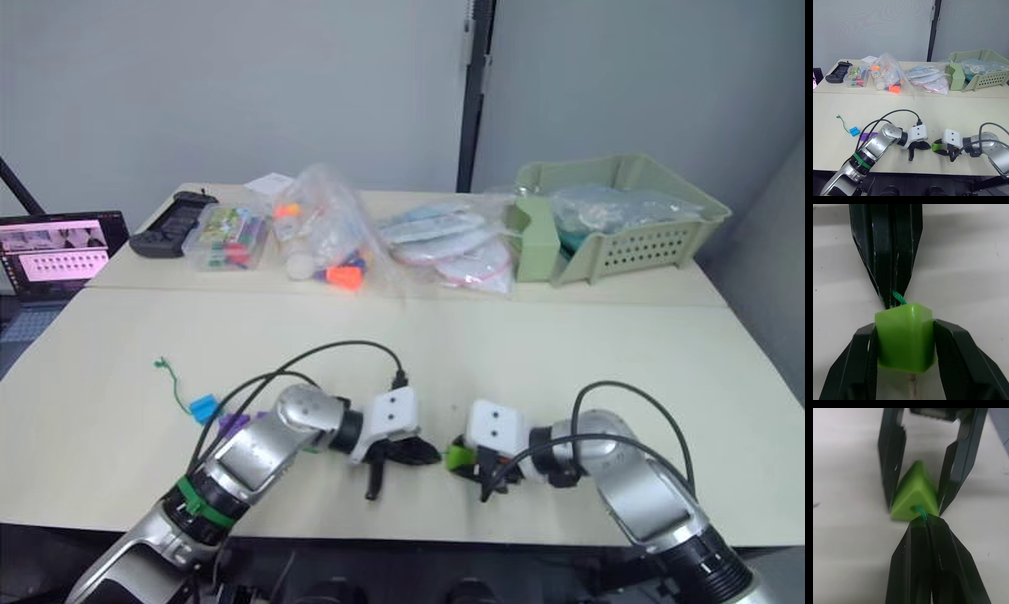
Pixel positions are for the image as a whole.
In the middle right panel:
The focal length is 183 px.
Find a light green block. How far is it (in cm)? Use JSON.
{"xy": [905, 338], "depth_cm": 8.1}
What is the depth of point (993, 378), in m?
0.060
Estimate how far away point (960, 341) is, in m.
0.070
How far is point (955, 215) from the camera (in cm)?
12.4
